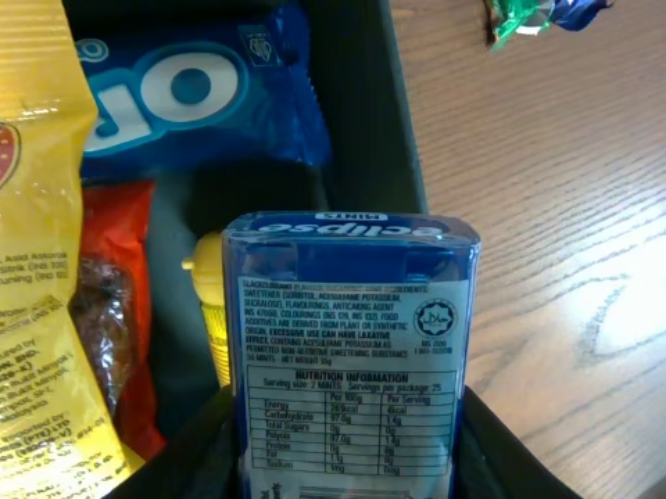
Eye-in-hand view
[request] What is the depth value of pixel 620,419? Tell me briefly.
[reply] That's 296 millimetres.
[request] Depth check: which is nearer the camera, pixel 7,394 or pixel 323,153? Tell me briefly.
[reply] The closer one is pixel 7,394.
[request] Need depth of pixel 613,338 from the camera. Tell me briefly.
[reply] Roughly 284 millimetres from the viewpoint.
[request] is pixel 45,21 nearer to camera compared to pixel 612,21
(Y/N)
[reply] Y
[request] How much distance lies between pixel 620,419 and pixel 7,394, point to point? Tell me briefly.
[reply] 341 millimetres
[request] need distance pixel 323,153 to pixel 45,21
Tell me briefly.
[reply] That's roughly 90 millimetres.
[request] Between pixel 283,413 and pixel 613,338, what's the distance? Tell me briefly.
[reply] Approximately 286 millimetres.
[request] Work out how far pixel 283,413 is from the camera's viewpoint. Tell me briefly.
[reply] Around 71 millimetres.
